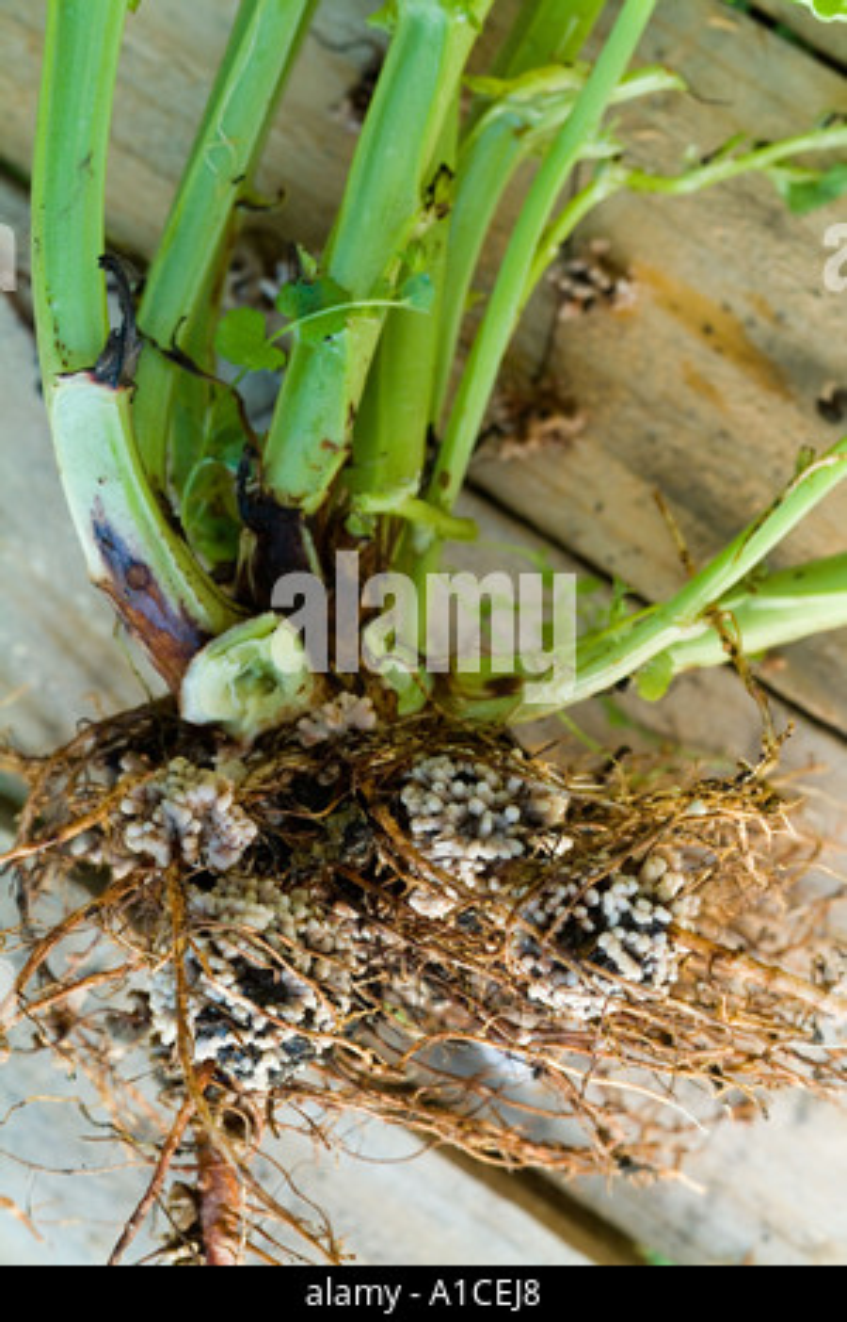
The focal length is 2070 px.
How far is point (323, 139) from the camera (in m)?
0.595
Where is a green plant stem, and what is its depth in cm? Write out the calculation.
Location: (407, 365)
Opposite edges: (374, 507), (458, 100)
Span in pixels = √((458 − 374)² + (507 − 100)²) = 416 px
Physical span ≈ 10.5 cm
Depth = focal length × physical span / span in pixels = 2070 × 10.5 / 416 = 52.2 cm
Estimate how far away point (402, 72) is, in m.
0.487
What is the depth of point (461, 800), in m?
0.516
